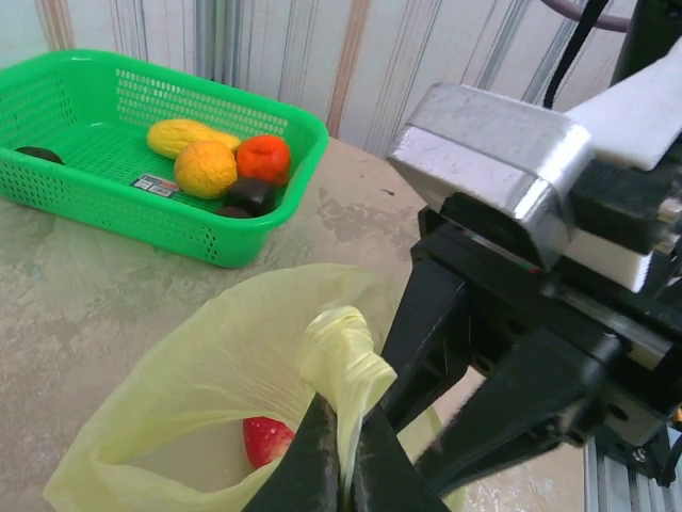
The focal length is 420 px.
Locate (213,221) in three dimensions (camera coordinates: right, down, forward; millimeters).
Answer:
(-110, -29, 371)

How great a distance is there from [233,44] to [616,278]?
814mm

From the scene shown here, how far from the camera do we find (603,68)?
0.571 m

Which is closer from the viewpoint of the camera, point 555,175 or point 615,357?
point 555,175

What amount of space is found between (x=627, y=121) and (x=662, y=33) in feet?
0.257

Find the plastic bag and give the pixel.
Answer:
(203, 368)

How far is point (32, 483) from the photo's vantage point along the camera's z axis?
28.3cm

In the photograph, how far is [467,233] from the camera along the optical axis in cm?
15.0

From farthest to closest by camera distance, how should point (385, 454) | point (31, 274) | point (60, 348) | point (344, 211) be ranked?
point (344, 211) → point (31, 274) → point (60, 348) → point (385, 454)

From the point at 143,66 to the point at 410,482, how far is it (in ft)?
2.086

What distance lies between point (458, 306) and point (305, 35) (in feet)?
2.306

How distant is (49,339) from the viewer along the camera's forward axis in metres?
0.358

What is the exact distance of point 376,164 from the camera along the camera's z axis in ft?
2.298

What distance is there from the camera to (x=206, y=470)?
0.309 metres

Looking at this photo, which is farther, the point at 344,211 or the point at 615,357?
the point at 344,211

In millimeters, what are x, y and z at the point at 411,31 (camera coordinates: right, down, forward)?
(117, -346, 645)

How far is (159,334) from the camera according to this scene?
385 mm

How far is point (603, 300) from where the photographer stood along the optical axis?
0.411 feet
